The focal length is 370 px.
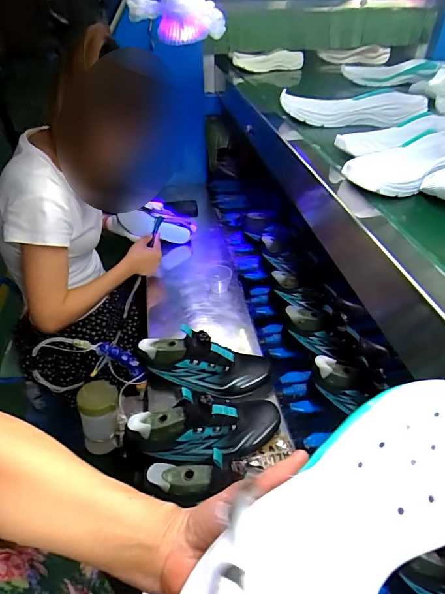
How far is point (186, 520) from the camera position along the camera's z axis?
276mm

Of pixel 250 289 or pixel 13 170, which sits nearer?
pixel 13 170

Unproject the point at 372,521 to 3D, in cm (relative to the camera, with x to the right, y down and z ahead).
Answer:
(8.6, 12.8, 21.2)

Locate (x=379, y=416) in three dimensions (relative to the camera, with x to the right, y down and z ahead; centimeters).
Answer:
(9.9, 7.6, 23.3)

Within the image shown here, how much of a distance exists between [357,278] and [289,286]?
0.254 metres

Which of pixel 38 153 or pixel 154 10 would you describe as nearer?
pixel 154 10

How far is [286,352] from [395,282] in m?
0.367

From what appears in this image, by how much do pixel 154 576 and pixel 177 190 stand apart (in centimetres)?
119.4

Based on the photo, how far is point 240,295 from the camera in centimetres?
86.2

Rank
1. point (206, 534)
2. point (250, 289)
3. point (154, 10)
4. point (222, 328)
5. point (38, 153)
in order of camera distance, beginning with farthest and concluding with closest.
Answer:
point (250, 289) > point (222, 328) > point (38, 153) > point (154, 10) > point (206, 534)

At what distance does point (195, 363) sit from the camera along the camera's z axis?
64.2 cm

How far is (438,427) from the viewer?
21.7 cm

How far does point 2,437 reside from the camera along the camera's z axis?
0.961 ft

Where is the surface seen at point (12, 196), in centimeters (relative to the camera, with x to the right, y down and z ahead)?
(-39.0, -18.5, 68.5)

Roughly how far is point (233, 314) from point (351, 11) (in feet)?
2.392

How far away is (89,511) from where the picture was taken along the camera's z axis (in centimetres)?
27.5

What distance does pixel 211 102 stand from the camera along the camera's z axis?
1013 millimetres

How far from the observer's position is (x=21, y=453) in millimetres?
289

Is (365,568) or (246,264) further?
(246,264)

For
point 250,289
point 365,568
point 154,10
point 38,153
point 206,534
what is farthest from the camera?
point 250,289

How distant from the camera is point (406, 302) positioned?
0.936m

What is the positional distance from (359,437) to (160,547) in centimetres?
16.1

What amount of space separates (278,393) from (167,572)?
0.483 m
